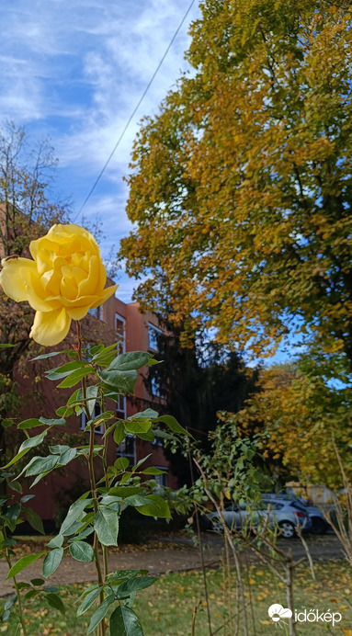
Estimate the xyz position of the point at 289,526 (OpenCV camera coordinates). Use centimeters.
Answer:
(369, 680, 1642)

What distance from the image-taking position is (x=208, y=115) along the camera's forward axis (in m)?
11.0

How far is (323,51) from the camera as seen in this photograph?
29.5 feet

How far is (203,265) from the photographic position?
10.9m

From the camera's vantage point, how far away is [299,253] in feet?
30.2

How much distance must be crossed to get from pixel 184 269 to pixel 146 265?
1679 mm

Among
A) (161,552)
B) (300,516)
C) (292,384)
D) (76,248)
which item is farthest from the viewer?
(300,516)

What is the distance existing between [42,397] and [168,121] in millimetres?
7781

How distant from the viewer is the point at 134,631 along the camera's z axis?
29.8 inches

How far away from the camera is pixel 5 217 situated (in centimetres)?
1350

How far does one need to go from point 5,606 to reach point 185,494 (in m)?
3.33

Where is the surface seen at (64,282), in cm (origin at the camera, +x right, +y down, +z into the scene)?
(-19, -6, 86)

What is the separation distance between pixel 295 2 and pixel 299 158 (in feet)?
16.3

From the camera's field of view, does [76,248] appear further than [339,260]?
No

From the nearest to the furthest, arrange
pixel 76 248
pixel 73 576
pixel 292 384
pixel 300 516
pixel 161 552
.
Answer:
pixel 76 248, pixel 73 576, pixel 292 384, pixel 161 552, pixel 300 516

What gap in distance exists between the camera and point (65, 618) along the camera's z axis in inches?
218

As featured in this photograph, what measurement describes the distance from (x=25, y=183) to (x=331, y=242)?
828cm

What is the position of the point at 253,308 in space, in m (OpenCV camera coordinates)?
(1.43, -0.18, 9.32)

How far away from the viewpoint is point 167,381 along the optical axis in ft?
60.3

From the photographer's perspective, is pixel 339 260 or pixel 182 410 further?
pixel 182 410

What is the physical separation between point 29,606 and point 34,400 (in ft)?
25.1

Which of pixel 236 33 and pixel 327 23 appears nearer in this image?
pixel 327 23

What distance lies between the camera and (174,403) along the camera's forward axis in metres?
17.9
